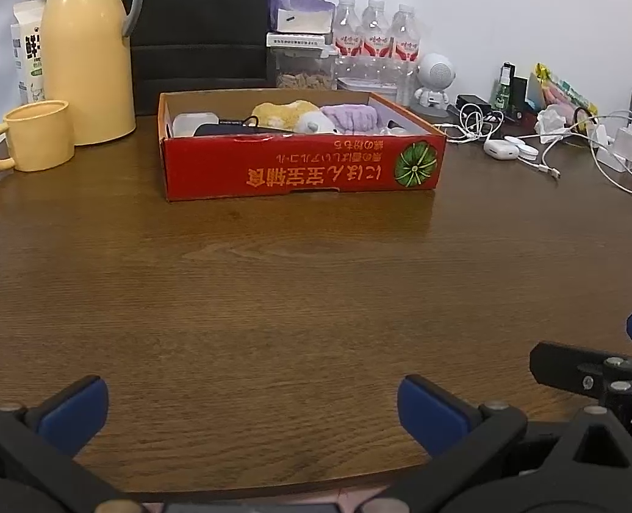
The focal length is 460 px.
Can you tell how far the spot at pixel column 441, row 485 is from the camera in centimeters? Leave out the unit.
6.7

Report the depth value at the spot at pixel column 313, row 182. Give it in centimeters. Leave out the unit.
49.4

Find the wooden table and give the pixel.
column 195, row 300

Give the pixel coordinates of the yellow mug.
column 32, row 138

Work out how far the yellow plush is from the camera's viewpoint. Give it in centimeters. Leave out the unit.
60.6

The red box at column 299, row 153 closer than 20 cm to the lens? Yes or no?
No.

